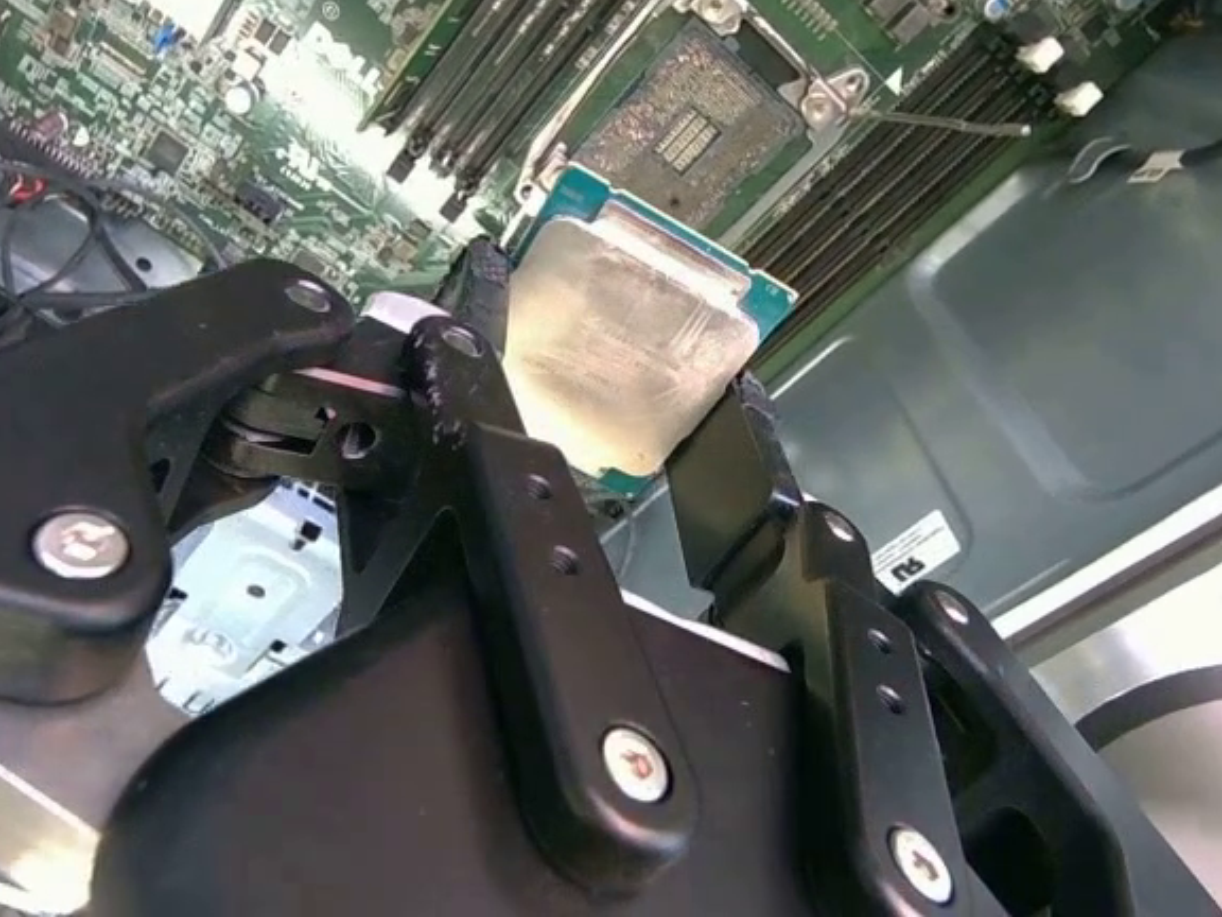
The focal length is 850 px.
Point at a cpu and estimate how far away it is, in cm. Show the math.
Pixel: (629, 334)
Opposite edges: (510, 273), (717, 398)
Size in pixels = √((717 - 510)² + (398 - 273)²) = 242 px
Actual size ≈ 4.2 cm
Depth = focal length · actual size / size in pixels = 850 · 4.2 / 242 = 14.8 cm
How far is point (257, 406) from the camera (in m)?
0.099
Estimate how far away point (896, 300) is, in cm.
29.4
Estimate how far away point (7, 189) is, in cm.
27.8
